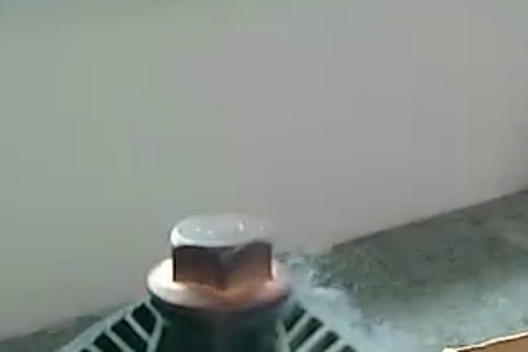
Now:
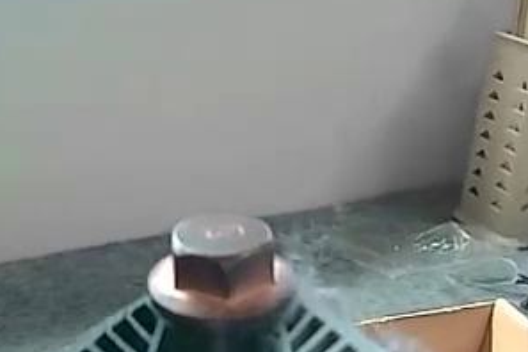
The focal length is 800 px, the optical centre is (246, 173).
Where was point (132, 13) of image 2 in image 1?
[292, 41]
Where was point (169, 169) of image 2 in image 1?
[344, 181]
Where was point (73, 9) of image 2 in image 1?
[238, 48]
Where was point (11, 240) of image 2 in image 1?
hidden
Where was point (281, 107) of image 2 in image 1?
[449, 106]
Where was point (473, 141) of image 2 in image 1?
out of view
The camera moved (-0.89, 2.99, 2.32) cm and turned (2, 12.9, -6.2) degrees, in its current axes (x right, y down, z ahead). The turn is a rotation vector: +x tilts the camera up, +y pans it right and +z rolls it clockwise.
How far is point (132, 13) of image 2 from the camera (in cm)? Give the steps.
Match in image 1: (292, 41)
Lens distortion: small
With the camera's turn undone = (292, 41) rotated by (-2, -12.9, 6.2) degrees = (124, 64)
Shift in y = 64 - 13 = 51 px
Pixels from centre = 64 - 173 = -109 px
Depth = (focal length * move down - pixels from centre * move ahead) / shift = (800 * 2.99 - (-109) * 2.32) / 51 = (2392 - (-252.88)) / 51 = 2644.88 / 51 = 51.9 cm
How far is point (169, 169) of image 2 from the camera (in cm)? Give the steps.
Match in image 1: (344, 181)
Lens distortion: small
With the camera's turn undone = (344, 181) rotated by (-2, -12.9, 6.2) degrees = (160, 210)
Shift in y = 210 - 169 = 41 px
Pixels from centre = 210 - 173 = 37 px
Depth = (focal length * move down - pixels from centre * move ahead) / shift = (800 * 2.99 - 37 * 2.32) / 41 = (2392 - 85.84) / 41 = 2306.16 / 41 = 56.2 cm
